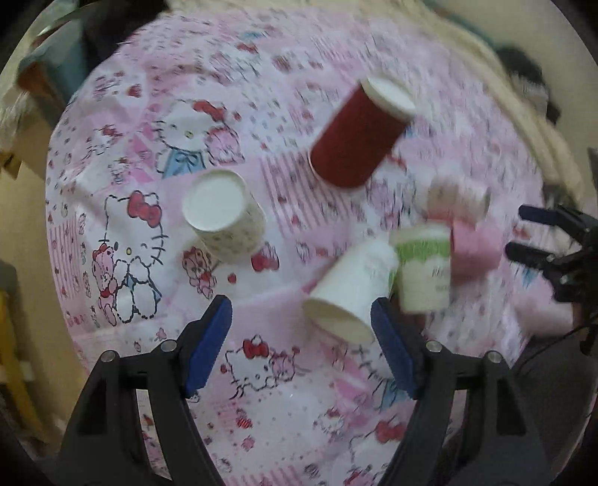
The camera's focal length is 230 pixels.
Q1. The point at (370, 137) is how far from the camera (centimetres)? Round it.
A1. 18 centimetres

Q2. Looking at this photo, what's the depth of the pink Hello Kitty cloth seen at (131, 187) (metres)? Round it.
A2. 0.19 metres

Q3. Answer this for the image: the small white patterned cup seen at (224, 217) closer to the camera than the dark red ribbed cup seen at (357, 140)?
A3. yes

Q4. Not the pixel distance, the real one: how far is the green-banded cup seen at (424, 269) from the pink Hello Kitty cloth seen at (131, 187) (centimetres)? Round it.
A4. 31 centimetres

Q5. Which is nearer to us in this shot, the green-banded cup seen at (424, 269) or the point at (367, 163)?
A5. the green-banded cup seen at (424, 269)

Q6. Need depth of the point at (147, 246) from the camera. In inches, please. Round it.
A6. 7 inches

